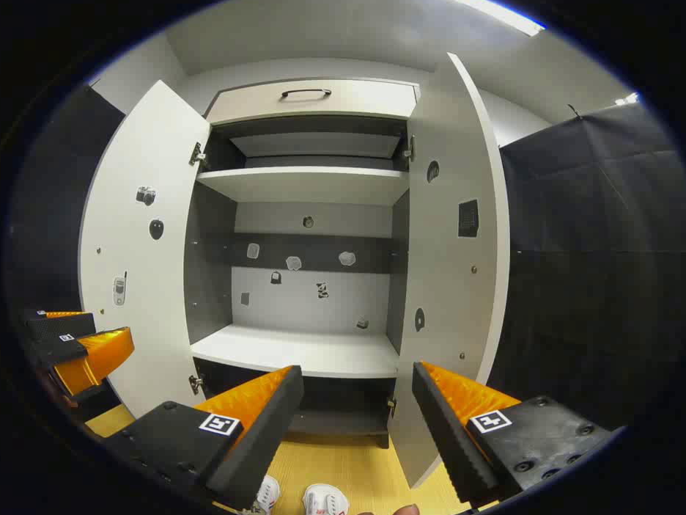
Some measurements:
Operator: From where this photo was taken, how far away is the point at (x=303, y=254)?
Robot: About 71.3 cm
Operator: Could you estimate how far the point at (x=488, y=342) is from the camera?
Robot: About 16.0 cm
Operator: Tell me which of the point at (x=401, y=207) and the point at (x=344, y=271) is more distant from the lens.
Robot: The point at (x=344, y=271)
